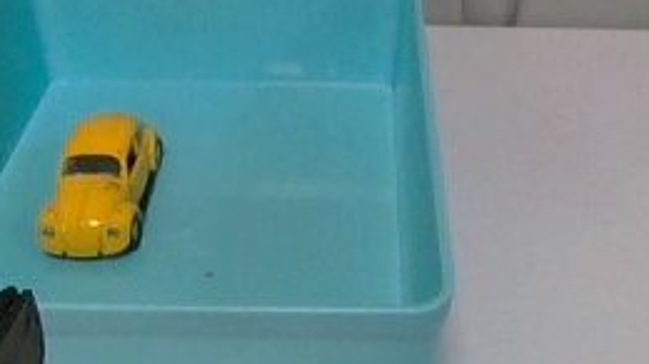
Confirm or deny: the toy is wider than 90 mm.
no
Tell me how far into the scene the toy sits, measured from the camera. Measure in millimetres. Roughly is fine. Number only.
473
